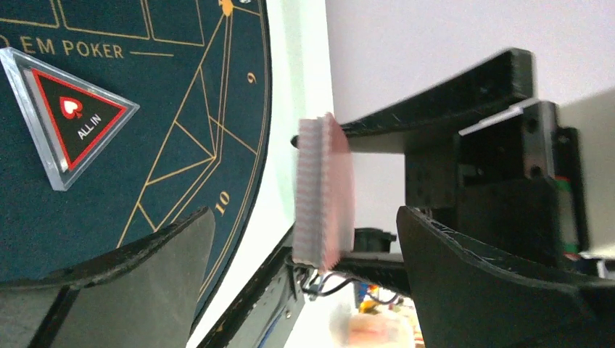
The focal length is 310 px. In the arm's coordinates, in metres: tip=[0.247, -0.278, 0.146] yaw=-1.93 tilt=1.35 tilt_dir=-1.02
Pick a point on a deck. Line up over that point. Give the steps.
Deck: at (323, 191)
Going straight down, the gripper lands at: (304, 211)
Gap right in the image ≈ -0.022 m (as if seen from straight overhead; perspective puts the point's pixel right of the landing spot)
Gap up in the image ≈ 0.011 m
Image right, in the arm's axes = (cos(yaw), sin(yaw)) = (cos(-1.93), sin(-1.93)) = (-0.352, -0.936)
Image up, in the arm's axes = (-sin(yaw), cos(yaw)) = (0.936, -0.352)
Move = gap right × image right + gap up × image up = -0.022 × (-0.352, -0.936) + 0.011 × (0.936, -0.352) = (0.018, 0.017) m
New position = tip + move = (0.247, -0.278) + (0.018, 0.017) = (0.265, -0.261) m
Distance to move = √(0.018² + 0.017²) = 0.025 m
Lined up before the move (within 0.02 m)? 0.025 ≥ 0.02, so no
